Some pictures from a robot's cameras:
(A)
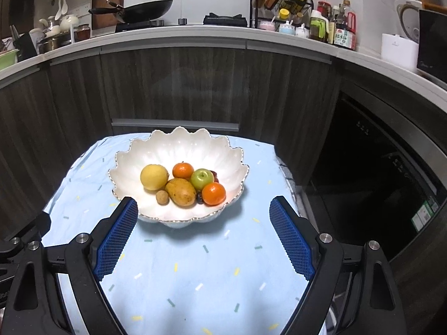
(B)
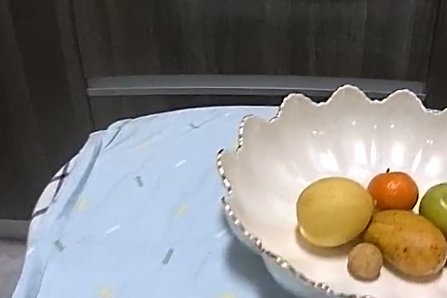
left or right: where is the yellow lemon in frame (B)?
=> right
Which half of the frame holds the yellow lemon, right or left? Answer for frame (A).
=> left
